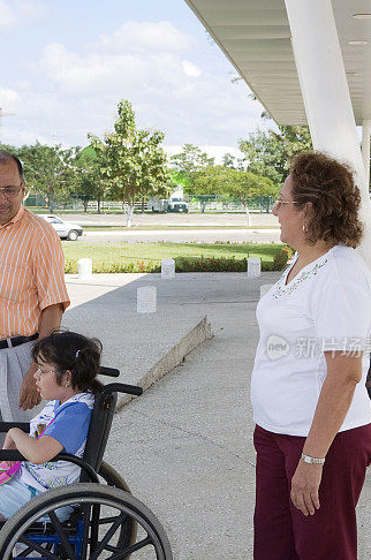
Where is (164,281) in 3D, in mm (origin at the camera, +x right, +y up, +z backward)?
(-476, -40, -22266)

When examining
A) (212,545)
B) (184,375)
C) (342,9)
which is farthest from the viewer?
(342,9)

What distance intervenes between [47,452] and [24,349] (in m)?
0.92

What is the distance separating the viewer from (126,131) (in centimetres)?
6047

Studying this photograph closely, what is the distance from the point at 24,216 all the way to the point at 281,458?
169 centimetres

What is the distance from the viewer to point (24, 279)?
4371 millimetres

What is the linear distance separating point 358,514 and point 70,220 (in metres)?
63.8

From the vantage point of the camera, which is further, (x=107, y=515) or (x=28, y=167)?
(x=28, y=167)

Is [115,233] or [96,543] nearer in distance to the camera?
[96,543]

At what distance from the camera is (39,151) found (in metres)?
78.0

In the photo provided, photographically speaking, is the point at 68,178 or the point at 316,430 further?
the point at 68,178

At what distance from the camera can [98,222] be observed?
66.7 metres

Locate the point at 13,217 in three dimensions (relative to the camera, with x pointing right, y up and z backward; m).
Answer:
(-0.76, 0.28, -4.38)

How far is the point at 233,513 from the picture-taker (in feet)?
18.4

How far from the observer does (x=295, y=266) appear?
345cm

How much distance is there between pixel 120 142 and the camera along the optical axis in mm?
60197

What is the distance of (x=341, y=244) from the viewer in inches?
131

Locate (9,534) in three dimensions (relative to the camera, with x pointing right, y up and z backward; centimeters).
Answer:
(-62, -89, -344)

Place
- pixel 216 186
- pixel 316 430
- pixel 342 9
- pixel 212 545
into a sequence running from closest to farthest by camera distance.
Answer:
pixel 316 430, pixel 212 545, pixel 342 9, pixel 216 186

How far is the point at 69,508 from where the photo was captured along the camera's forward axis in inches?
143

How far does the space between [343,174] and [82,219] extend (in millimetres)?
69634

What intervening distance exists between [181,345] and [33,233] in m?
6.91

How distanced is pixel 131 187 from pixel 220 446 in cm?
5385
